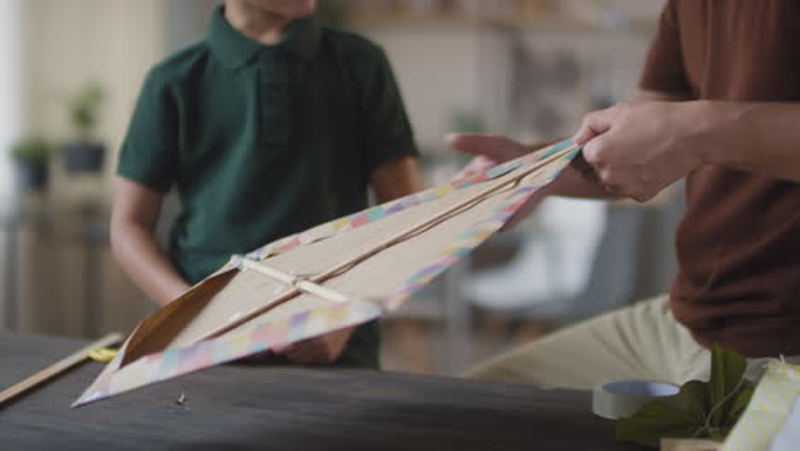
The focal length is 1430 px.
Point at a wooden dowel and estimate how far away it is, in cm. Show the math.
Position in the image: (399, 240)
Opposite edges: (207, 335), (576, 147)
Span in the image = √((576 - 207)² + (335 - 147)²) = 414 px
True span ≈ 43.2 cm
Depth = focal length × true span / span in the image = 1430 × 43.2 / 414 = 149.2 cm
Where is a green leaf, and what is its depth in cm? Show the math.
Position in the image: (694, 405)
Opposite edges: (619, 439), (746, 381)
Span in the image = √((746 - 619)² + (439 - 381)²) = 140 px
True span ≈ 14.4 cm
Depth = focal length × true span / span in the image = 1430 × 14.4 / 140 = 147.1 cm
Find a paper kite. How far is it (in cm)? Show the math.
Position in the image: (327, 274)
Opposite edges: (74, 404), (576, 151)
Span in the image = √((576 - 74)² + (404 - 151)²) = 562 px
True span ≈ 56.7 cm
Depth = focal length × true span / span in the image = 1430 × 56.7 / 562 = 144.3 cm
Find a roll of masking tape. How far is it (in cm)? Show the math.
Position in the image: (626, 397)
Opposite edges: (592, 404), (676, 386)
Span in the image = √((676 - 592)² + (404 - 386)²) = 86 px
True span ≈ 9.4 cm
Depth = focal length × true span / span in the image = 1430 × 9.4 / 86 = 156.3 cm
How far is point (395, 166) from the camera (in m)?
2.288
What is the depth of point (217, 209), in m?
2.189
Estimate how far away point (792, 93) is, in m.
1.845
